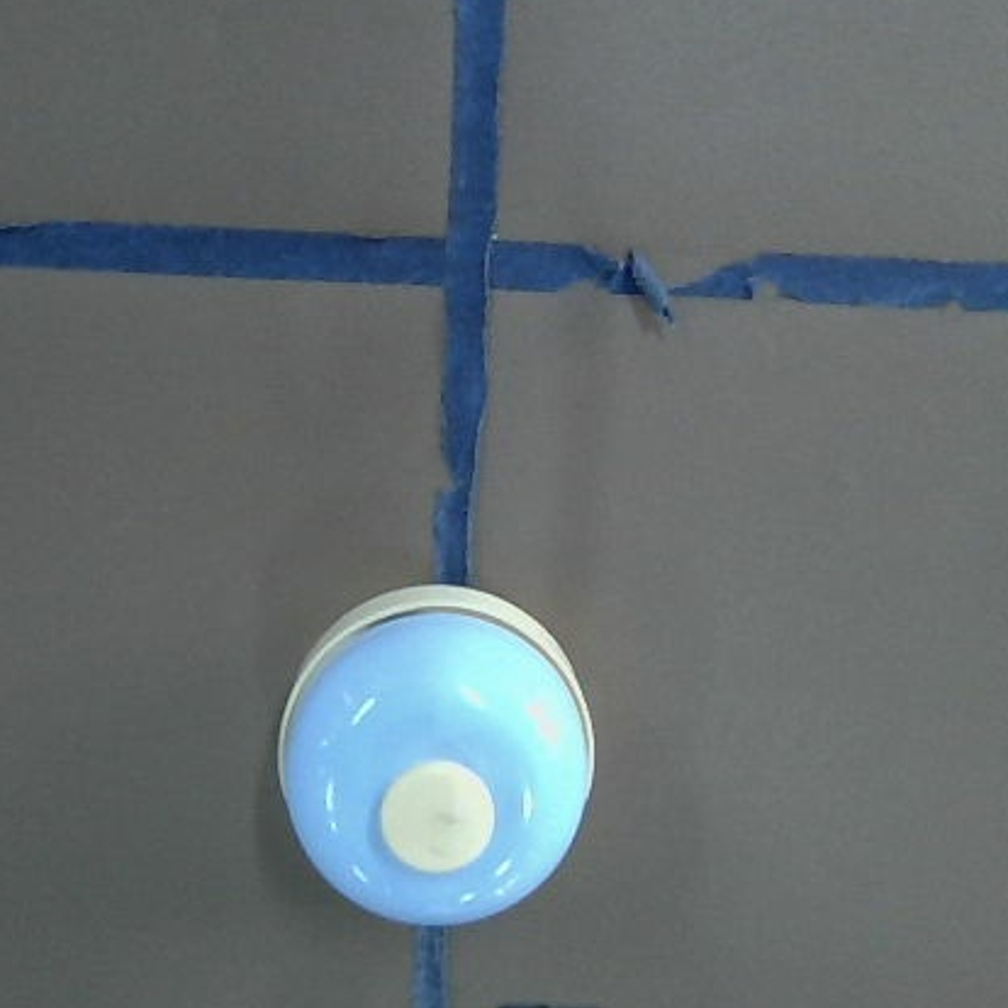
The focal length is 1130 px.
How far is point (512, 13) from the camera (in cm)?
22.9
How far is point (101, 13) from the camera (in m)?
0.23
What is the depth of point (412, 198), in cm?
23.2
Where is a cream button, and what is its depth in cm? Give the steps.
Location: (437, 814)
Edges: (381, 816), (493, 816)
Apparent span = 493 - 381 = 112 px
Actual span ≈ 2.0 cm
Distance = focal length · actual span / apparent span = 1130 · 2.0 / 112 = 20.2 cm
